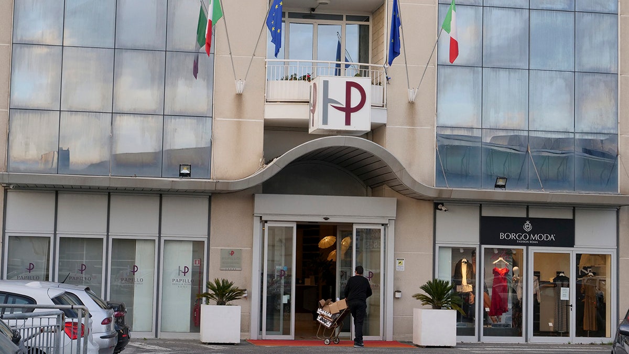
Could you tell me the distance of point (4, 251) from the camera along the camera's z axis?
1895 cm

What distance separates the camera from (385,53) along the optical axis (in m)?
20.6

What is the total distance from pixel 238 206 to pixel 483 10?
769cm

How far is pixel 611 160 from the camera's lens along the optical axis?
21.2m

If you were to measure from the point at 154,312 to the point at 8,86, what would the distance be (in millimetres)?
6045

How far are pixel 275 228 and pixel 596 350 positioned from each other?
7.83 m

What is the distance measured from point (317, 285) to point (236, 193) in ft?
15.8

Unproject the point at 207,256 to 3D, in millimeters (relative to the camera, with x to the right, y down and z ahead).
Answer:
(-2458, 1836, 19703)

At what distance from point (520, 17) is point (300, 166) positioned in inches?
260

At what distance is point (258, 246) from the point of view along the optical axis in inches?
777

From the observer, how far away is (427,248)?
20.5 metres

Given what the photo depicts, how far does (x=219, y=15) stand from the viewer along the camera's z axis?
18219 mm

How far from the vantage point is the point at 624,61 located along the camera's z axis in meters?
21.5

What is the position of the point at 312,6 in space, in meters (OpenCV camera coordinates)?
(-0.05, -4.28, 21.42)

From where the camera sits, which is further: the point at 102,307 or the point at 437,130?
the point at 437,130

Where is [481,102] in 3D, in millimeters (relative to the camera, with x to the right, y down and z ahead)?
(4066, -1813, 20828)

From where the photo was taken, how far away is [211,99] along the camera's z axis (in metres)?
19.9

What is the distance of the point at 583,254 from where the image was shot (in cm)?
2108

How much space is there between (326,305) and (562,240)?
243 inches

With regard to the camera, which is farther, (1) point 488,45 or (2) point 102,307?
(1) point 488,45
